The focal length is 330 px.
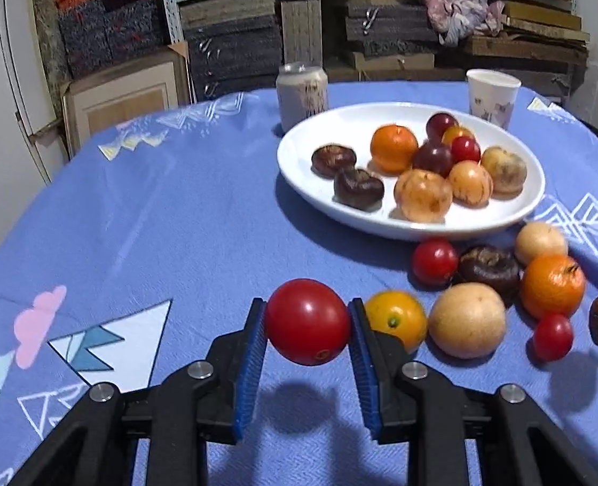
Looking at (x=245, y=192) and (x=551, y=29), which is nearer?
(x=245, y=192)

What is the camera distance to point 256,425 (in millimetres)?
148

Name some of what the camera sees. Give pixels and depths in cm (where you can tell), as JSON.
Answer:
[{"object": "paper cup", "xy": [493, 98], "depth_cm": 31.1}, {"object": "orange", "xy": [551, 285], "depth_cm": 15.0}, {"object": "white plate", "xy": [498, 218]}, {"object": "red tomato", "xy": [308, 322], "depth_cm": 10.2}, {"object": "drink can", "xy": [301, 95], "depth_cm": 35.9}]

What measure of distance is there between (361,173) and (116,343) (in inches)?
8.84

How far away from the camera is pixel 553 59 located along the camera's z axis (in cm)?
95.7

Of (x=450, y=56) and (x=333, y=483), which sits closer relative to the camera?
(x=333, y=483)

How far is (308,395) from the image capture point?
0.159m

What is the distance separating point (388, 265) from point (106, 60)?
156.4 centimetres

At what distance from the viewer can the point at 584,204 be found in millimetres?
240

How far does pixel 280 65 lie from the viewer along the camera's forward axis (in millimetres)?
1202

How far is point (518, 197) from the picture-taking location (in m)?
0.240

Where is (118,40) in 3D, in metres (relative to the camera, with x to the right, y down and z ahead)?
(-0.811, -0.884, 1.092)

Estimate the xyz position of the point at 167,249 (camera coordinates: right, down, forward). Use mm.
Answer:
(-110, 6, 260)

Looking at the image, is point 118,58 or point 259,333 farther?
point 118,58

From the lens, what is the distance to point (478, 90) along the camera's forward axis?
320mm

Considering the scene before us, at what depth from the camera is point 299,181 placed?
271mm

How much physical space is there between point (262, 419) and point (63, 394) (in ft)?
0.452

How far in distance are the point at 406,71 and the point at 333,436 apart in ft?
4.517
